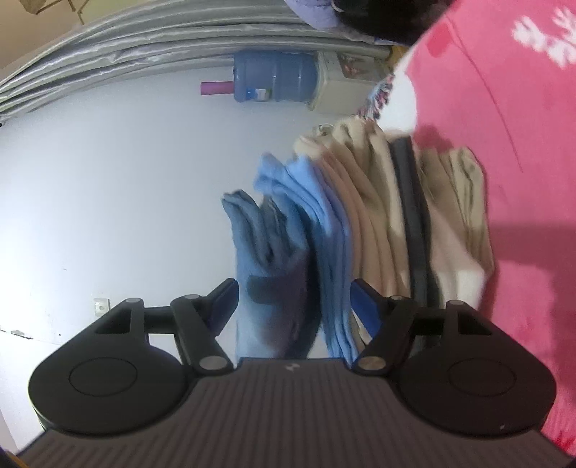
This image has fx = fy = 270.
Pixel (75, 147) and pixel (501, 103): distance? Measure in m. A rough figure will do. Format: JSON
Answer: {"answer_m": 1.90}
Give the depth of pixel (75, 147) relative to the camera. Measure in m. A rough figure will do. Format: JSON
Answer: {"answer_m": 1.21}
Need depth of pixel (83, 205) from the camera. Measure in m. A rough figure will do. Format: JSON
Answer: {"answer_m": 1.17}
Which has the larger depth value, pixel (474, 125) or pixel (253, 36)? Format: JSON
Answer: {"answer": "pixel (253, 36)"}
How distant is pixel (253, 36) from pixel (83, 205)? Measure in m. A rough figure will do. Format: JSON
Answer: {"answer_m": 1.29}
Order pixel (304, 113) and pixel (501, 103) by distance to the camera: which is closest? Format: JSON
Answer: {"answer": "pixel (501, 103)"}
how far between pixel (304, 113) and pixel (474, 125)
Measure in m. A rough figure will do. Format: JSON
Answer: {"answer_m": 1.45}
